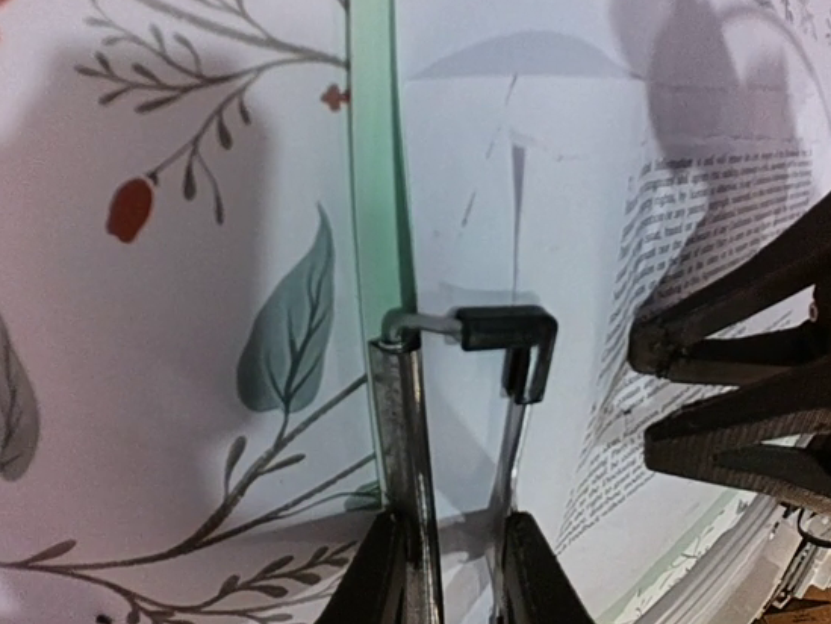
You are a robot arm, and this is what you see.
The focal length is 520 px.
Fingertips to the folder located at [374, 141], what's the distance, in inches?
2.9
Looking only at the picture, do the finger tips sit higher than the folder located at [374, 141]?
no
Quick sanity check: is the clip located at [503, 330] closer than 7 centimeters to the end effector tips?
yes
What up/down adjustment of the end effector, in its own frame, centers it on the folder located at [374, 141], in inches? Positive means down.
-2.9
